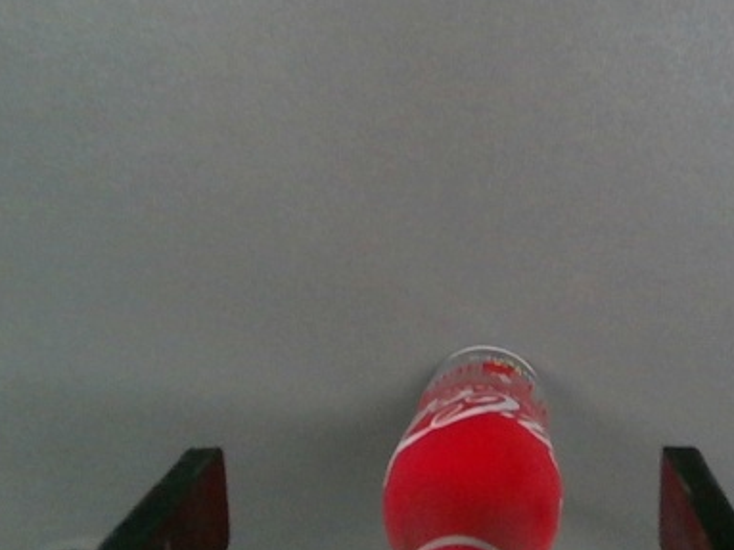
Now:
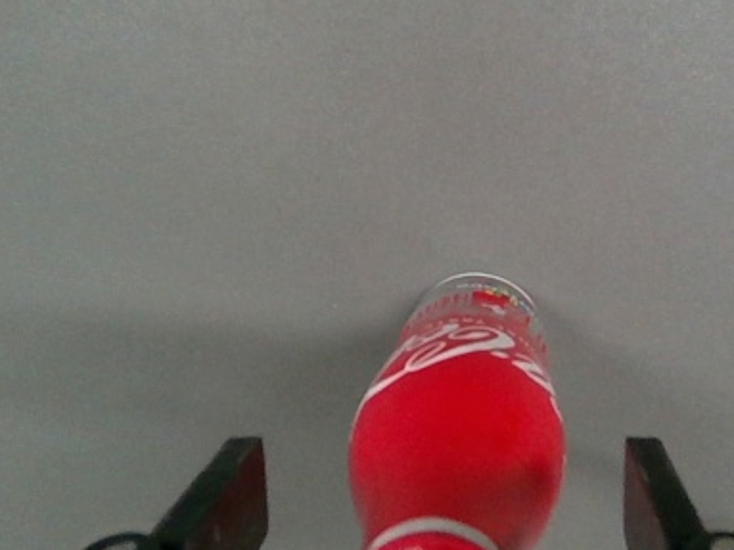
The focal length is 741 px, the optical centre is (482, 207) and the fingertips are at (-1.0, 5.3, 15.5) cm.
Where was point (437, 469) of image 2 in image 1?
[459, 501]
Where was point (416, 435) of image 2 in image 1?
[441, 477]
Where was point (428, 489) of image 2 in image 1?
[452, 516]
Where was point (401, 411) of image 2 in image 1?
[428, 458]
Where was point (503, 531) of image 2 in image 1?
out of view
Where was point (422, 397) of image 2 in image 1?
[445, 447]
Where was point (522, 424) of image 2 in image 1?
[527, 470]
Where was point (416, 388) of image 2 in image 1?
[440, 440]
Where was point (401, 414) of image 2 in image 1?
[428, 461]
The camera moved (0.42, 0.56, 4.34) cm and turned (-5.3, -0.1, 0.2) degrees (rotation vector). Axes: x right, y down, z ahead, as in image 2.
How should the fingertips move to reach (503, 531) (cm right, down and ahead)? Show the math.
Same point in image 1: out of view, so can't triangulate
Estimated depth ≈ 13.5 cm
Right of the camera = (x - centre x) · depth / focal length = (503 - 482) · 13.5 / 741 = 0.4 cm
Down from the camera = (y - centre y) · depth / focal length = (531 - 207) · 13.5 / 741 = 5.9 cm
From the fingertips = (right, down, depth) - fingertips = (0.4, 5.9, 13.5) - (-1.0, 5.3, 15.5) = (1.4, 0.6, -2.0) cm
If I closed now, would that point be between the fingertips? yes
